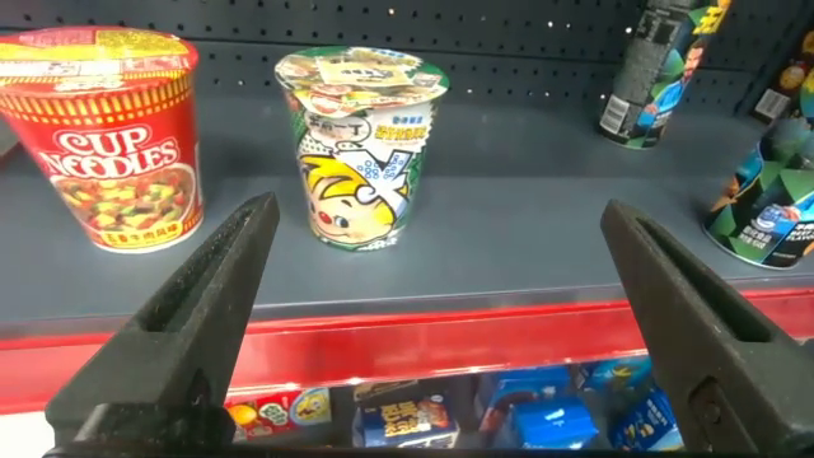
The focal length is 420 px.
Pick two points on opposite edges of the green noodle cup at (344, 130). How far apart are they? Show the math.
Actual size ≈ 11.7 cm
Edges: (313, 232), (370, 49)
Size in the image = √((370 - 313)² + (232 - 49)²) = 192 px
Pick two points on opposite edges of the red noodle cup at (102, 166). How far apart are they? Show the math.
Actual size ≈ 12.2 cm
Edges: (97, 27), (105, 248)
Size in the image = √((105 - 97)² + (248 - 27)²) = 221 px
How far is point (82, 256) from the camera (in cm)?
23.6
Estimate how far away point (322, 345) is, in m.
0.23
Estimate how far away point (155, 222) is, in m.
0.23
